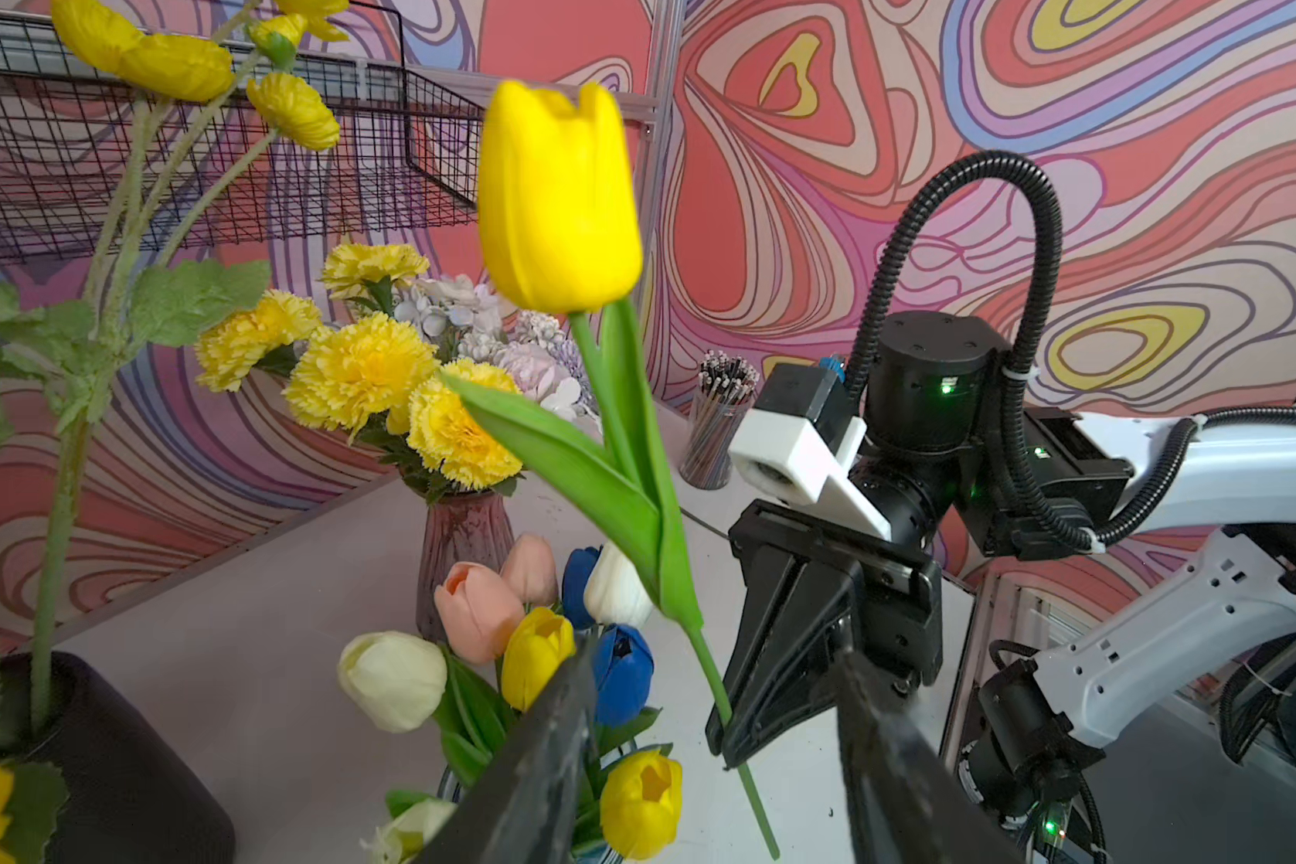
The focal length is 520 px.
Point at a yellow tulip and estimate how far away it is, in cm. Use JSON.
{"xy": [642, 791], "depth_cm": 20.3}
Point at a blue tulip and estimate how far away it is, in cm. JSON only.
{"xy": [622, 659], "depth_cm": 21.6}
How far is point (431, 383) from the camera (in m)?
0.294
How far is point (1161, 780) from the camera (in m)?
0.573
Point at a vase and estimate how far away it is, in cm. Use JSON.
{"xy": [467, 530], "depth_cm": 45.2}
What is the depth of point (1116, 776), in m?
0.566
